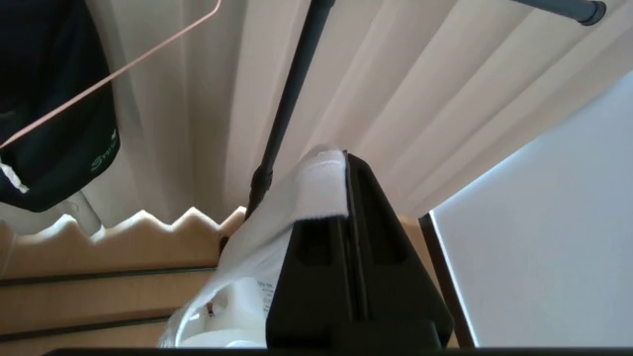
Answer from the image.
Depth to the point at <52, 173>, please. around 20.4 inches
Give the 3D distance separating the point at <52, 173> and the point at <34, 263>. around 31.5 inches
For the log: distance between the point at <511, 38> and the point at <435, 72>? around 6.9 inches
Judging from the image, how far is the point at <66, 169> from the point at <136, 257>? around 28.9 inches
